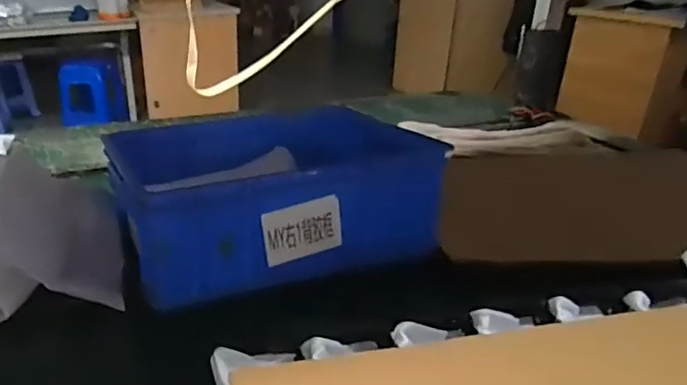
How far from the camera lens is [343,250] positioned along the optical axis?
730mm

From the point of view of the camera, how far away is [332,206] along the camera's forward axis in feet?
2.325

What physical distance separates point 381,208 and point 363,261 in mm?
70

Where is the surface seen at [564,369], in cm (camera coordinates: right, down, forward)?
(17.7, 15.1, 51.2)

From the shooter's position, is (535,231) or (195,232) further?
(535,231)

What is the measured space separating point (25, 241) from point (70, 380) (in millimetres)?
186

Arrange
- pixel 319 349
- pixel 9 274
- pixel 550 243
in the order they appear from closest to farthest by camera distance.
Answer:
pixel 319 349
pixel 9 274
pixel 550 243

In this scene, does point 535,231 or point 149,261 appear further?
point 535,231

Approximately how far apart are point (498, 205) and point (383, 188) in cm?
30.2

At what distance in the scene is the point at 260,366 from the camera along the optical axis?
1.610 feet

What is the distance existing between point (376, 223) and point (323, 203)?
0.247 ft

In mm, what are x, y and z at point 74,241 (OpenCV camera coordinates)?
(-344, 63, 671)

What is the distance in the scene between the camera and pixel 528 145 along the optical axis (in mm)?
1361

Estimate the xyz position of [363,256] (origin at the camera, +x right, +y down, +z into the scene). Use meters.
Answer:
(0.019, 0.083, 0.734)

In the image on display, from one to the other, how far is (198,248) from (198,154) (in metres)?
0.320

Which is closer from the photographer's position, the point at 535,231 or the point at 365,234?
the point at 365,234

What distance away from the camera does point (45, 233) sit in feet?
2.118

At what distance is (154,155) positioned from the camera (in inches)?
33.25

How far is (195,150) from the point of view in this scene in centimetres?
89.1

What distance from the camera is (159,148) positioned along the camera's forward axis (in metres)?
0.847

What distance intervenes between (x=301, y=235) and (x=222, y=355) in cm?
23.8

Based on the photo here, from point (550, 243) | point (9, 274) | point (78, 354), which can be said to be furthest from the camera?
point (550, 243)

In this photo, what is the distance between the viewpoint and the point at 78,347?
657mm
